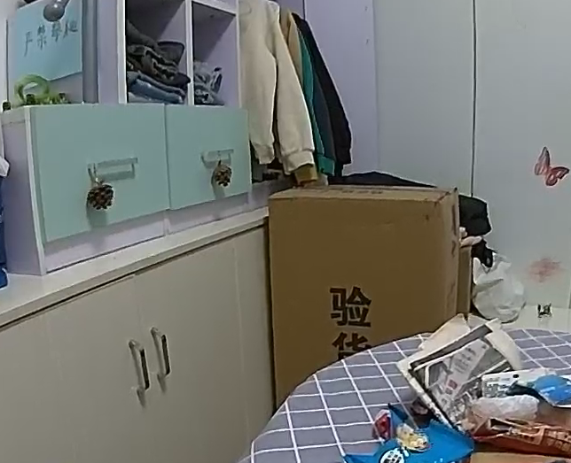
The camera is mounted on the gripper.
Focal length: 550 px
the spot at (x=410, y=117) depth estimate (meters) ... 1.89
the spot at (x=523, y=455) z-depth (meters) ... 0.36
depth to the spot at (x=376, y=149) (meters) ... 1.90
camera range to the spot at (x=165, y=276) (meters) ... 1.04
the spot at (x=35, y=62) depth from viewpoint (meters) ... 1.13
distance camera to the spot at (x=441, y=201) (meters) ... 1.23
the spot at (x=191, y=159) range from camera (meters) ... 1.27
